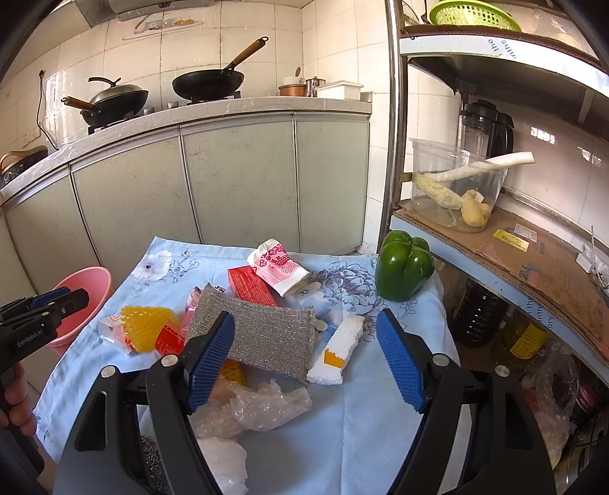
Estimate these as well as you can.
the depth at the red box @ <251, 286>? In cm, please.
30.3 centimetres
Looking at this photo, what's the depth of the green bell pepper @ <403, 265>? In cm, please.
26.5 centimetres
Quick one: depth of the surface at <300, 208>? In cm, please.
93.9 centimetres
